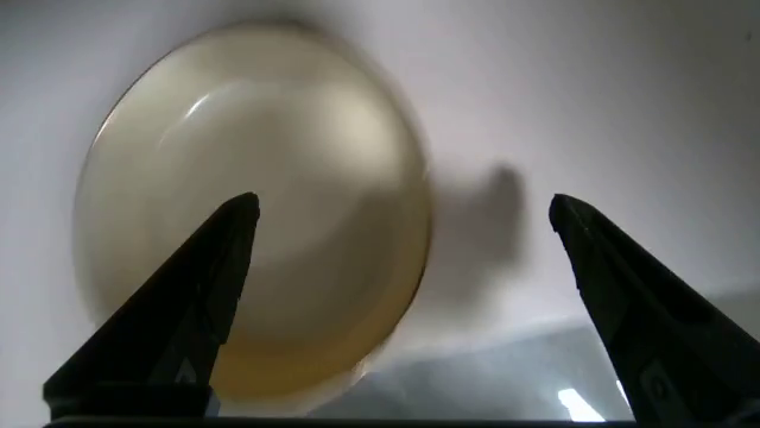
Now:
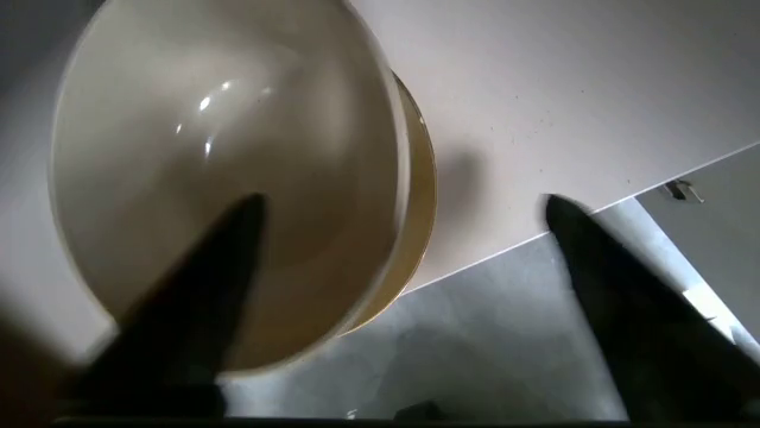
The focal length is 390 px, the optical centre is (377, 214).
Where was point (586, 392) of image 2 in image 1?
out of view
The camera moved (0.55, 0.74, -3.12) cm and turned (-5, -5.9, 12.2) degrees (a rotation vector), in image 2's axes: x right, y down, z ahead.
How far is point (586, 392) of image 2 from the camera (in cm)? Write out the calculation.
Match in image 1: out of view, so can't triangulate
Depth by eye ≈ 54.2 cm
